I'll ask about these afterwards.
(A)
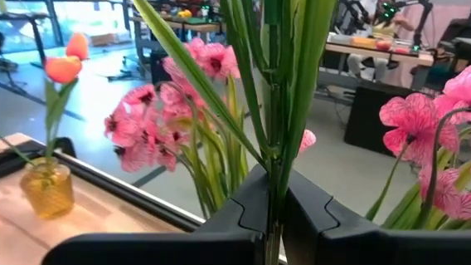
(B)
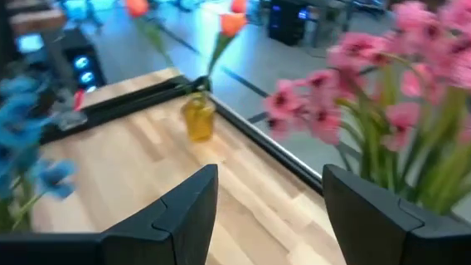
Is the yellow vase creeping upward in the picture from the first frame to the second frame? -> Yes
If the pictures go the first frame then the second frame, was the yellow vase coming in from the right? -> No
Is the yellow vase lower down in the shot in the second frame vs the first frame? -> No
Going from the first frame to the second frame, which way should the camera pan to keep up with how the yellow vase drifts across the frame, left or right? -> Right
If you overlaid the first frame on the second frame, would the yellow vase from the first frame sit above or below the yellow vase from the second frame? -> Below
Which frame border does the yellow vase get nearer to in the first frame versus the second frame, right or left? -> Left
